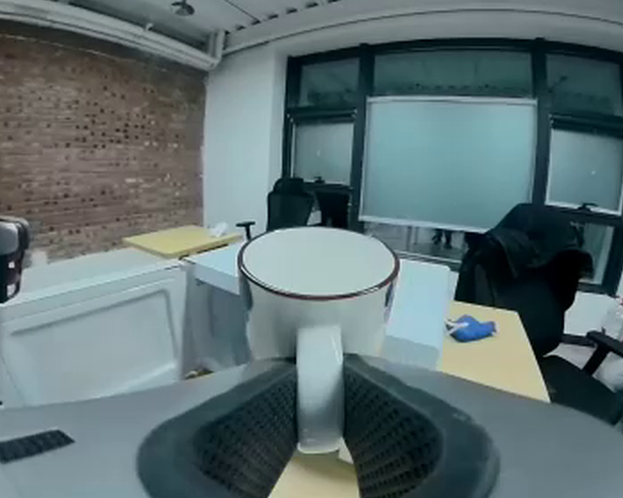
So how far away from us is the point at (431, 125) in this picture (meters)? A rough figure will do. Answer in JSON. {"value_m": 2.3}
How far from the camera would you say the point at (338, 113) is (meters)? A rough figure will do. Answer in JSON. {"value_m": 2.7}
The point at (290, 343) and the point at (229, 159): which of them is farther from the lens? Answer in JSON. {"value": "point at (229, 159)"}
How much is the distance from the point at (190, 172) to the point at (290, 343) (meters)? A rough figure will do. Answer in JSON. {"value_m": 3.6}
